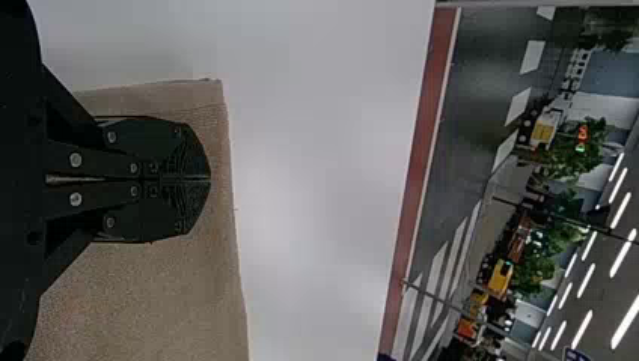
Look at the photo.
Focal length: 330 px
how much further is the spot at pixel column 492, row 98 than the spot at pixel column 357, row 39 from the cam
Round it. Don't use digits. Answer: Four hundred eight centimetres
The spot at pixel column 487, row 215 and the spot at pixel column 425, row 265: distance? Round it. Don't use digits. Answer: Three hundred forty-five centimetres
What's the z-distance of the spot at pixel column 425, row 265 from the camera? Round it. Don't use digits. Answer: Four hundred twenty-eight centimetres
